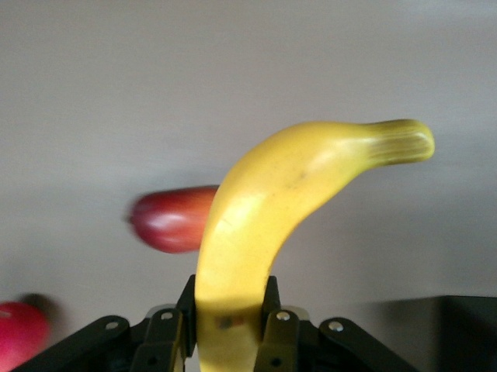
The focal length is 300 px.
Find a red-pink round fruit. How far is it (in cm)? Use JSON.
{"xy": [19, 334], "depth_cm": 31.3}
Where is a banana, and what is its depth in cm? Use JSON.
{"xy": [264, 225], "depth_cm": 12.6}
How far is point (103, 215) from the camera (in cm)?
34.4
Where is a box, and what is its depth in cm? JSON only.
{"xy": [466, 334], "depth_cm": 26.9}
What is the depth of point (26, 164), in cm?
34.8
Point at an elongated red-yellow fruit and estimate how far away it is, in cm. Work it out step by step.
Pixel: (168, 220)
Edges: (172, 190), (179, 252)
Span in the image = √((179 − 172)² + (252 − 190)²) = 62 px
Physical span ≈ 6.1 cm
Distance = focal length × physical span ÷ span in the image = 300 × 6.1 ÷ 62 = 29.5 cm
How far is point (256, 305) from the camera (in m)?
0.134
